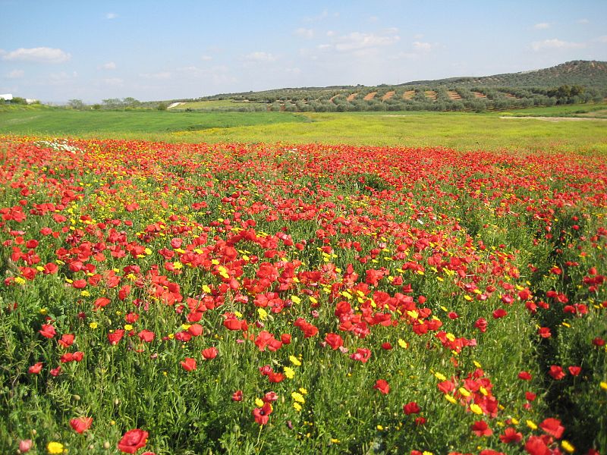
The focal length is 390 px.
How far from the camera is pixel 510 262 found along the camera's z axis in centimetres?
528

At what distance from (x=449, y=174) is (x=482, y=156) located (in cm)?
516

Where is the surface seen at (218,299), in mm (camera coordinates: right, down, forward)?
(-673, 571, 3119)

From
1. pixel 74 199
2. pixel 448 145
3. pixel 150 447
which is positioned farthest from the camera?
pixel 448 145

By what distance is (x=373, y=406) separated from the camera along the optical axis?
274cm

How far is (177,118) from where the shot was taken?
5075 cm

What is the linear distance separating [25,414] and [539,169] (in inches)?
550

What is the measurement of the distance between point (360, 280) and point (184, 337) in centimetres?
246

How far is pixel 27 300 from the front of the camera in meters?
3.04

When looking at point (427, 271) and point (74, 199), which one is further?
point (74, 199)

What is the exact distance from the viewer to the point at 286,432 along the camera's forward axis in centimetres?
233

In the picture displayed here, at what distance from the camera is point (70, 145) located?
12.7 m

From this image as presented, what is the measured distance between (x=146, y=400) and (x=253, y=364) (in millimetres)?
693

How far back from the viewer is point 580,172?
1141 centimetres

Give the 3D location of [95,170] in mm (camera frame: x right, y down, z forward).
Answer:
(-4191, -1157, 7914)

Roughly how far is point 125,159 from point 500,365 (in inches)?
387

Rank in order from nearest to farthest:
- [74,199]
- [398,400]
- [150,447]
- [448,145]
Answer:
[150,447] → [398,400] → [74,199] → [448,145]

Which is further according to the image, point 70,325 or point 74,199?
point 74,199

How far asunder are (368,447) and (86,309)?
233 centimetres

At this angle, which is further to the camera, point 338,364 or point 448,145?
point 448,145

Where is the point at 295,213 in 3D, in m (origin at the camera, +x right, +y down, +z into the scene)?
(-0.12, -0.21, 5.75)

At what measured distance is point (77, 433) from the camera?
1912 millimetres

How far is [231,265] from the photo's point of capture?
11.8 ft
